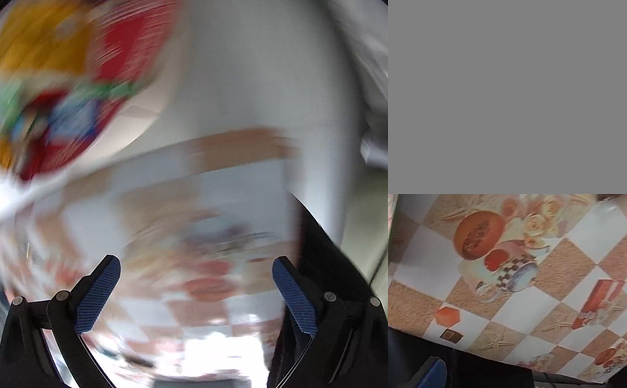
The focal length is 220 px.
The depth of the point at <558, 345> is 0.346 meters.
The point at <561, 197> appears at a camera distance of 0.195 meters.
The distance from the point at <545, 277> to the point at <561, 197> is 0.094 meters.
Between the point at <616, 196> and the point at <545, 277>, the nearer to the camera turns out to be the point at <616, 196>.
